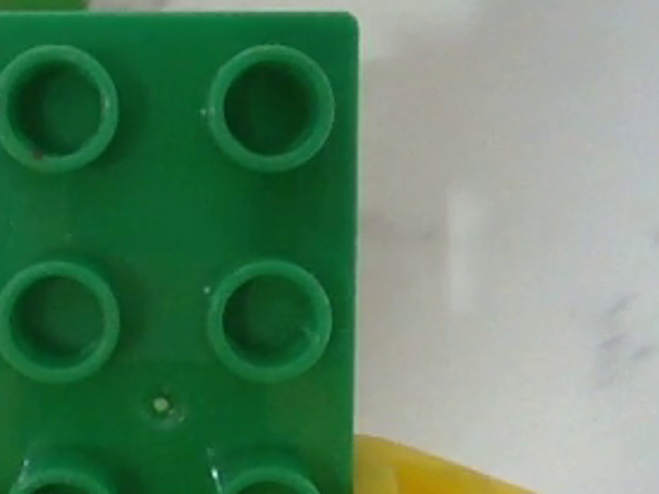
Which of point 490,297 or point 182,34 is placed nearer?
point 182,34

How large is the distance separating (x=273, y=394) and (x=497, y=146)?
0.282 ft

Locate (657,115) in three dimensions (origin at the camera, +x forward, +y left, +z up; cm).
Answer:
(15.6, -5.0, 2.1)

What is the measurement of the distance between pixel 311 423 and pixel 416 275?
0.074 m

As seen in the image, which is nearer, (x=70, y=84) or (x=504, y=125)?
(x=70, y=84)

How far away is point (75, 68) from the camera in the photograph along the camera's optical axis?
6.7cm

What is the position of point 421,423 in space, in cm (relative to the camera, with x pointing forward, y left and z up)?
(14.8, -1.3, -2.7)

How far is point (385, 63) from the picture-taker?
0.472 feet

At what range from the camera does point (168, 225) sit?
7.0cm

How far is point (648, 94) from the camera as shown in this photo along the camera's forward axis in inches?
6.11

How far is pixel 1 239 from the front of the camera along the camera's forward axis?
69mm

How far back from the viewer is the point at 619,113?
15.4 cm

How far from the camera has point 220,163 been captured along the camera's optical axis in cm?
7.0

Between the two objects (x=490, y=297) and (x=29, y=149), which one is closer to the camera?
(x=29, y=149)

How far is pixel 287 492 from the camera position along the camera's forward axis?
2.90 inches

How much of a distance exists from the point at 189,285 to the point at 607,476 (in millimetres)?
106
